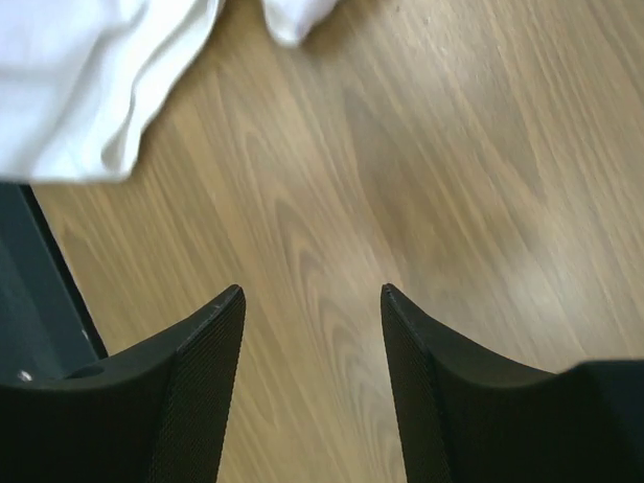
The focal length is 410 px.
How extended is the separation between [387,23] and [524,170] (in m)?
0.108

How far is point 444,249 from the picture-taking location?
23.2cm

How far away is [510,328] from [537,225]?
6.0 centimetres

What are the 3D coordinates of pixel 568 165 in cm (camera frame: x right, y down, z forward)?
(12.6, -3.9, 20.6)

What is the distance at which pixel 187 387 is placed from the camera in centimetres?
9.1

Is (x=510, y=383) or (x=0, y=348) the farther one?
(x=0, y=348)

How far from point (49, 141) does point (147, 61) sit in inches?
3.98

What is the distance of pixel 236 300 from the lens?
136mm

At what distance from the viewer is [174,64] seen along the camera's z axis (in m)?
0.254

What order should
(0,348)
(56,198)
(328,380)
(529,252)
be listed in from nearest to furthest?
(529,252)
(328,380)
(56,198)
(0,348)

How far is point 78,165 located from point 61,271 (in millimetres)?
96

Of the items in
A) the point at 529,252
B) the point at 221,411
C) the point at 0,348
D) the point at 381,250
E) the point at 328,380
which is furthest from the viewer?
the point at 0,348

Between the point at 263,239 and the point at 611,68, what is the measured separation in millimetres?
207

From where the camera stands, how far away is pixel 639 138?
7.67 inches

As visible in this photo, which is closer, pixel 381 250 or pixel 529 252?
pixel 529 252

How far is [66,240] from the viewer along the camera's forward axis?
1.033 ft

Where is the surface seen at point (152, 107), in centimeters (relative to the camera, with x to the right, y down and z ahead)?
(-11.0, -8.7, 26.4)

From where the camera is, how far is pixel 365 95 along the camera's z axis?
230mm

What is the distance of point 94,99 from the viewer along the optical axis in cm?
27.4

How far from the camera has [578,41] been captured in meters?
0.196

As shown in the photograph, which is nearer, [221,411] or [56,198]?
[221,411]

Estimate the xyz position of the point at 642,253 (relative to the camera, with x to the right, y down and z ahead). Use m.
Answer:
(0.161, 0.006, 0.202)

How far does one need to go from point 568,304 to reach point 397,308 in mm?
150
